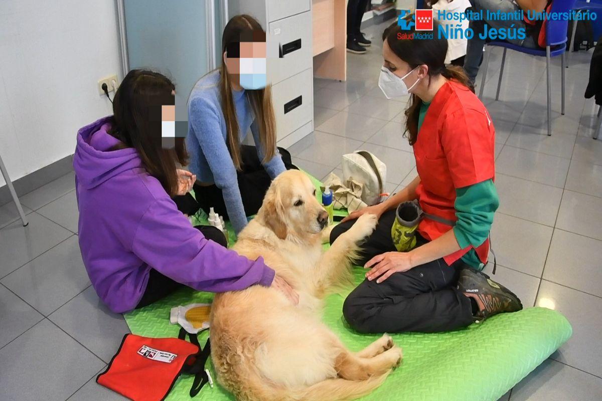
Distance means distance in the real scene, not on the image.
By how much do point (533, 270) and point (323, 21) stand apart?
3.13m

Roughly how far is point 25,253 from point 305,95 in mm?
2067

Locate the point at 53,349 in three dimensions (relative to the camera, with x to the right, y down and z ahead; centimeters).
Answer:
(-99, 59, 188)

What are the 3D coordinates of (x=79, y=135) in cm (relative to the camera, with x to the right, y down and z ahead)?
(-78, -23, 166)

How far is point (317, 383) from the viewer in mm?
1479

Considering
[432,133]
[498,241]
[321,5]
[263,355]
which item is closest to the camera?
[263,355]

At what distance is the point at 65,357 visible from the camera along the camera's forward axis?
6.05 ft

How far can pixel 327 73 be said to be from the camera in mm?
4863

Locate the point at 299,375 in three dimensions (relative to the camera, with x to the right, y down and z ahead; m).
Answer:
(-0.01, 0.54, 1.46)

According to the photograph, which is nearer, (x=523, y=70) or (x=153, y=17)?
(x=153, y=17)

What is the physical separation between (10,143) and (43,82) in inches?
16.3

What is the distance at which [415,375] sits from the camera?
1.59 metres

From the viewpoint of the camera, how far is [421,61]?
1.66 metres

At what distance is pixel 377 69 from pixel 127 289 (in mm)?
3947

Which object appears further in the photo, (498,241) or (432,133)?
(498,241)

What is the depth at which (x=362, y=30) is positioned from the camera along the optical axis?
21.3ft

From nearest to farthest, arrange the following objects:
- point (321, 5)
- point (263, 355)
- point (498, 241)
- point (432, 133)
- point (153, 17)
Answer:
point (263, 355), point (432, 133), point (498, 241), point (153, 17), point (321, 5)

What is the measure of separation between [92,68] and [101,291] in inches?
69.7

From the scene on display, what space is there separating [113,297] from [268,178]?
3.32 ft

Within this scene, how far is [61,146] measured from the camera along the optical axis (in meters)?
3.06

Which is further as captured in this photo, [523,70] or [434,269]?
[523,70]

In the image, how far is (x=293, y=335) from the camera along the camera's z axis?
4.98 feet

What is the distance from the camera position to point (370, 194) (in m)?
2.60
